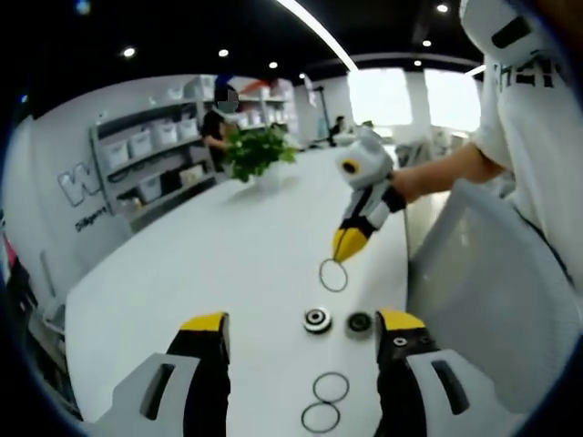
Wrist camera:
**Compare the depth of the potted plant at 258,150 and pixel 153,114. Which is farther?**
pixel 153,114

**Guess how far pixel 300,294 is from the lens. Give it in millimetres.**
about 325 millimetres

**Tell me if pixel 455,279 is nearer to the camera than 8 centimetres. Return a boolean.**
false

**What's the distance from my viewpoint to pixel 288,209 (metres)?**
about 0.663 metres

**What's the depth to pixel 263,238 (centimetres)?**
about 51.7 centimetres

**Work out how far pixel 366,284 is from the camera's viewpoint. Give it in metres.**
about 0.314 metres

